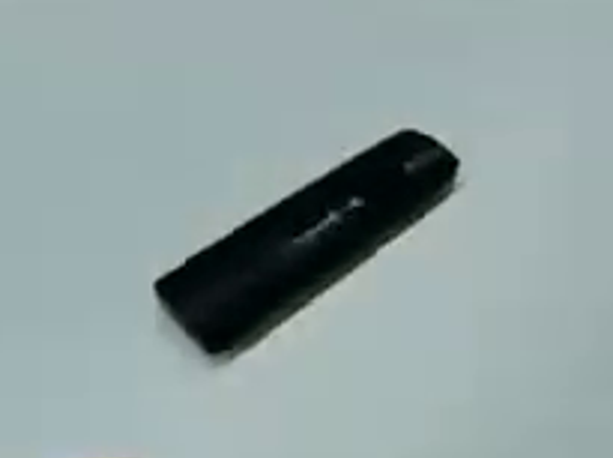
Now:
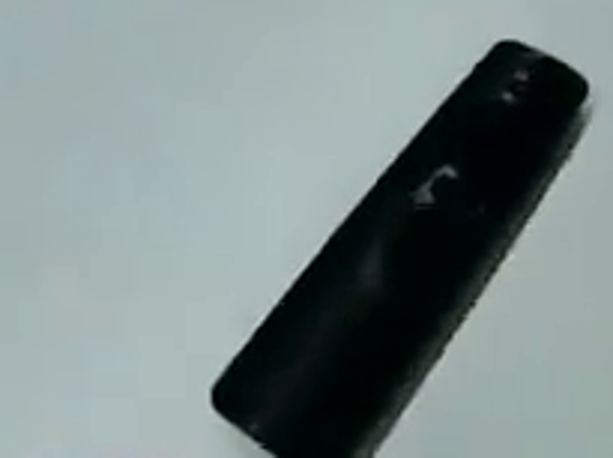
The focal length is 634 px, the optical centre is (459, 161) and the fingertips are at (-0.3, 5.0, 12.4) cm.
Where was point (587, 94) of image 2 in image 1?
[458, 169]
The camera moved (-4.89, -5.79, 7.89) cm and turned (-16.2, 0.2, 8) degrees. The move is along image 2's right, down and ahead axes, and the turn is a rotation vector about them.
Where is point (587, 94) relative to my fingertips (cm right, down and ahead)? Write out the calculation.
Same point in image 1: (458, 169)
Lens distortion: small
Without the rotation = (458, 169) rotated by (16.2, -0.2, -8) degrees = (444, -14)
Parallax in x = 444 − 587 = -143 px
Pixels from centre = 444 − 459 = -15 px
Depth = (focal length × move right − pixels from centre × move ahead) ÷ parallax = (634 × (-4.89) − (-15) × 7.89) ÷ (-143) = (-3100.26 − (-118.35)) ÷ (-143) = -2981.91 ÷ (-143) = 20.9 cm
Right of the camera = (x − centre x) × depth ÷ focal length = (587 − 459) × 20.9 ÷ 634 = 4.2 cm
Down from the camera = (y − centre y) × depth ÷ focal length = (94 − 161) × 20.9 ÷ 634 = -2.2 cm
From the fingertips = (right, down, depth) − fingertips = (4.2, -2.2, 20.9) − (-0.3, 5.0, 12.4) = (4.5, -7.2, 8.5) cm
Is that point where the fingertips would close? no
